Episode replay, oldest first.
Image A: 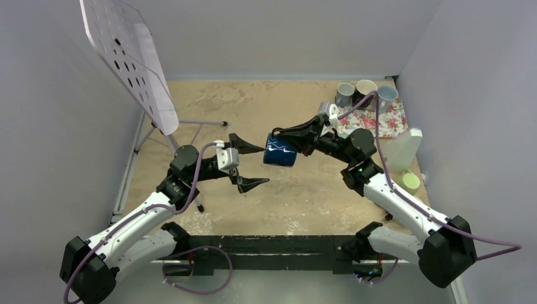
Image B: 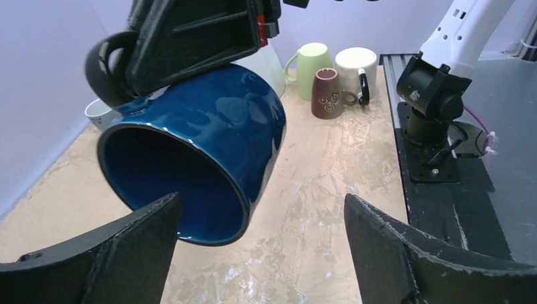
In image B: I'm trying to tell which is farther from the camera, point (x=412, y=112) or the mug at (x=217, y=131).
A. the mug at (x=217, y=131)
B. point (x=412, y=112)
B
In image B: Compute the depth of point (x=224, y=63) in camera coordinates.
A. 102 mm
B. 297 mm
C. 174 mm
C
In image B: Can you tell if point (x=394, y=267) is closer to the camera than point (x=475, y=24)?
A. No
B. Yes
B
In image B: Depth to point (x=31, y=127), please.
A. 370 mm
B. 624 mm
B
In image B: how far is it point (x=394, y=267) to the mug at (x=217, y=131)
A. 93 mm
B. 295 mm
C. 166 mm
A
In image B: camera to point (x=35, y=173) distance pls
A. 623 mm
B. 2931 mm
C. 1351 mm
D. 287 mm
A
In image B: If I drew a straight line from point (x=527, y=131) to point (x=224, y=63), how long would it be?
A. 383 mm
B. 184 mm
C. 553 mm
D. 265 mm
C
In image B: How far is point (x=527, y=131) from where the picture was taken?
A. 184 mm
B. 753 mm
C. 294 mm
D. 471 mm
D
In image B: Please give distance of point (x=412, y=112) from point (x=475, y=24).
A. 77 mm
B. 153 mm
B
